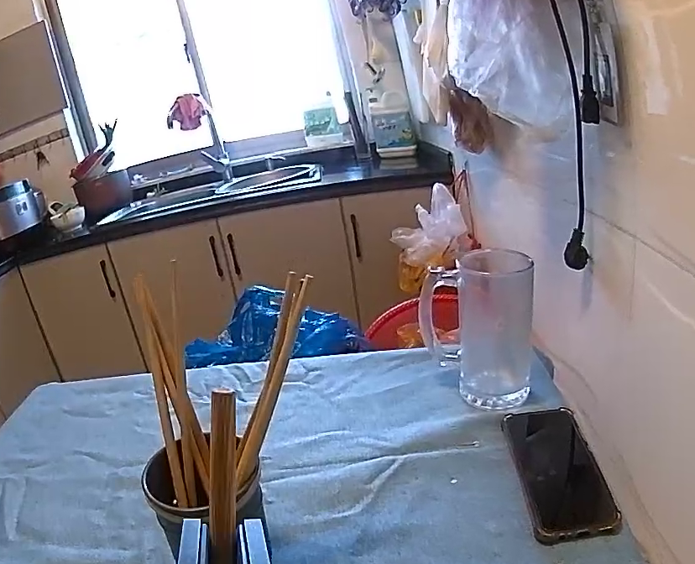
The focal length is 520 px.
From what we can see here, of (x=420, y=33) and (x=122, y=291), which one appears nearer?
(x=420, y=33)

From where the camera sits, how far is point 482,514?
38.3 cm

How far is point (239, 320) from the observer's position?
3.500 feet

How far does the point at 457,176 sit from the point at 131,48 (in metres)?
1.451

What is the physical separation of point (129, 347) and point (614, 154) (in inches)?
60.66

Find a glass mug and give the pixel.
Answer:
(496,329)

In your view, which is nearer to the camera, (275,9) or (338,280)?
(338,280)

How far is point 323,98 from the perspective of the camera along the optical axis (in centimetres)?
197.8

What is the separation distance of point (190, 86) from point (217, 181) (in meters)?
0.452

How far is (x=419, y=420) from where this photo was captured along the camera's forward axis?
0.513 metres

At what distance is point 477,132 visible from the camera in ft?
3.423

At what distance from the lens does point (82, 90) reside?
6.277 feet

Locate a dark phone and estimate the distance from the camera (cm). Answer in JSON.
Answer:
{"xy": [562, 476], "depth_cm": 40.3}

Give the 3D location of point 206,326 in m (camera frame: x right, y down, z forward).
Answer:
(-0.449, 0.137, 1.594)

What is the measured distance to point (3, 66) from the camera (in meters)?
1.717

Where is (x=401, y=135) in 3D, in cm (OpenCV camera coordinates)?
(21.3, -53.0, 181.4)

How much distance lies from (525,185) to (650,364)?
45.2 cm

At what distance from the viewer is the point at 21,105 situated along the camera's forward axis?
178.9 cm

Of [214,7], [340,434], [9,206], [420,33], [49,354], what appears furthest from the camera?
[214,7]
